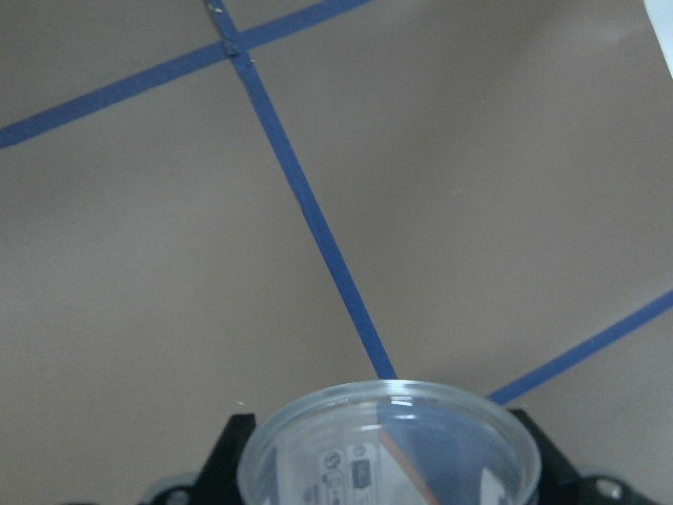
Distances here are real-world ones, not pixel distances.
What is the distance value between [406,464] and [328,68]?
8.38 inches

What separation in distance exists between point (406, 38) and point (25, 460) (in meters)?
0.316

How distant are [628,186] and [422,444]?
9.59 inches

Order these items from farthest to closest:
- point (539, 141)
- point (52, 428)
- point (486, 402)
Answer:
point (539, 141), point (52, 428), point (486, 402)

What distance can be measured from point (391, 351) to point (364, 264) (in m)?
0.055

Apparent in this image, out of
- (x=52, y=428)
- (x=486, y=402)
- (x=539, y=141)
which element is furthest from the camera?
(x=539, y=141)

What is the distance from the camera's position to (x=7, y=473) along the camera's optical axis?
25.9 centimetres

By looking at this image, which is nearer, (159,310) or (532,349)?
(159,310)

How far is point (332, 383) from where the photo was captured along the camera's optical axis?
286 millimetres

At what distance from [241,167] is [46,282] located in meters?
0.120

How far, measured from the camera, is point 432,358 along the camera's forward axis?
29.6 centimetres

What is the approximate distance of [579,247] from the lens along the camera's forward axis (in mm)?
310

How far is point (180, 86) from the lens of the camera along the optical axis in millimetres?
266

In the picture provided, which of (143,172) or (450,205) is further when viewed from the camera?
(450,205)

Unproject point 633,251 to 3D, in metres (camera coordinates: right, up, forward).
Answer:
(0.192, 0.001, 0.317)

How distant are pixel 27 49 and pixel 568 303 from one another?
0.343 meters

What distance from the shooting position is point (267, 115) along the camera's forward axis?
27.5cm

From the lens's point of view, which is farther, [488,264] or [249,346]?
[488,264]

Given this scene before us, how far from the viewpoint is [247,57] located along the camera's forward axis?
272mm

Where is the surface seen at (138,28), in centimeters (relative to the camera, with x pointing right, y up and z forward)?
(-10.7, 12.1, 26.2)

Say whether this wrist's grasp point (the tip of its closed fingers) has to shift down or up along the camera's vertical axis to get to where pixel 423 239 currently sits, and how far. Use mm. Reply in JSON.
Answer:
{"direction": "up", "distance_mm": 67}

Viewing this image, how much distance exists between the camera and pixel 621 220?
1.032 feet

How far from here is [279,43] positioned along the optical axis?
0.275 meters

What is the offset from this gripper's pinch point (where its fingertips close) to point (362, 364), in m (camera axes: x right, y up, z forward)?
(0.002, -0.007, 0.128)

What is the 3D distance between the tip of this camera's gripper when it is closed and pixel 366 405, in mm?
8

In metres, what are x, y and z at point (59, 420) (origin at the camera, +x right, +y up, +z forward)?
(-0.150, -0.090, 0.262)

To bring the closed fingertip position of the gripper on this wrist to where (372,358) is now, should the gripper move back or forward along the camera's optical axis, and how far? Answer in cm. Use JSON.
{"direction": "forward", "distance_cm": 12.9}
